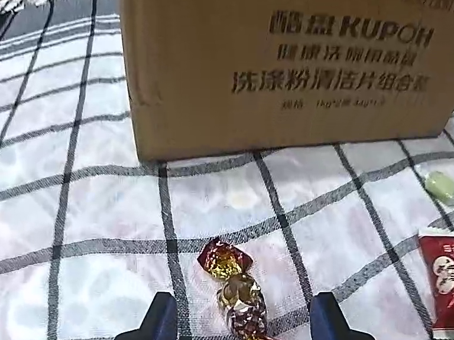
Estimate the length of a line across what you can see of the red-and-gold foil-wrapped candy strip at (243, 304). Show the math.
True size ≈ 1.7 cm
Endpoints: (225, 312), (263, 297)
Apparent size = √((263 - 225)² + (312 - 297)²) = 41 px
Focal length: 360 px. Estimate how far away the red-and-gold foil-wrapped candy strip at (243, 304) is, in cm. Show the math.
Distance = focal length · true size / apparent size = 360 · 1.7 / 41 = 14.9 cm
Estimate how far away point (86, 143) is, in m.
0.219
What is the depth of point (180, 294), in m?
0.162
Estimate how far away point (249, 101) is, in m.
0.190
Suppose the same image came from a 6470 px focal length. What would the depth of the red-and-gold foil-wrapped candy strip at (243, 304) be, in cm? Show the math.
Distance = focal length · true size / apparent size = 6470 · 1.7 / 41 = 268.3 cm
